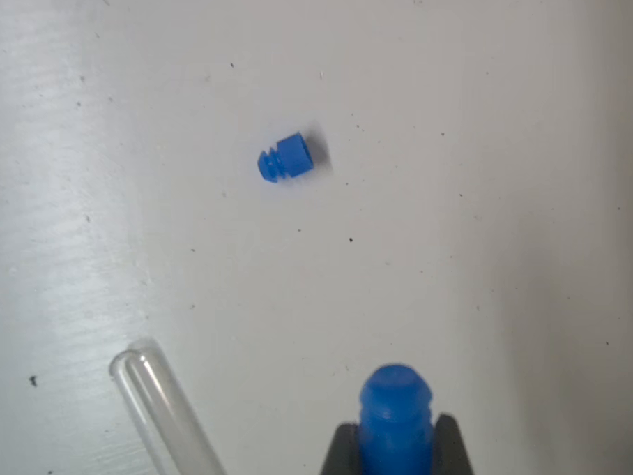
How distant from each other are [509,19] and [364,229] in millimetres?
116

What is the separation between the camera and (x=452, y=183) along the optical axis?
0.21 meters

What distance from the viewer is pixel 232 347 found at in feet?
0.72

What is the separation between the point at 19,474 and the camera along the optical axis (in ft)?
0.73

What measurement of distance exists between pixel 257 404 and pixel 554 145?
179mm

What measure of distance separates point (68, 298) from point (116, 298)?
0.02 metres

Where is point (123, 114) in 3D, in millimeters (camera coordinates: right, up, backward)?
(-79, 50, -207)

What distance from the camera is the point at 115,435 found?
22.2cm

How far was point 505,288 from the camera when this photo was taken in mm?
220

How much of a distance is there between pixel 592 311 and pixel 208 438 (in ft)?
0.62

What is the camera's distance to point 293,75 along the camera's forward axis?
0.21 m

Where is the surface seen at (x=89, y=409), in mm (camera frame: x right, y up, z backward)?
(-92, -65, -220)

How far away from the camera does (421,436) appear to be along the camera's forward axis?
3.45 inches

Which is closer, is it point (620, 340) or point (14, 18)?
point (14, 18)

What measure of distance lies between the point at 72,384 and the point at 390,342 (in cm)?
13.6

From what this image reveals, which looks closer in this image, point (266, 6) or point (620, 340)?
point (266, 6)

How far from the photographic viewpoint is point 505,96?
209 millimetres

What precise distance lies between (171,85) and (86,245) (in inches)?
2.83

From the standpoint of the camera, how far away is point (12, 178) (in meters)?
0.21

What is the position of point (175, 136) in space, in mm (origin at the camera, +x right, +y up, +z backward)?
(-59, 42, -208)
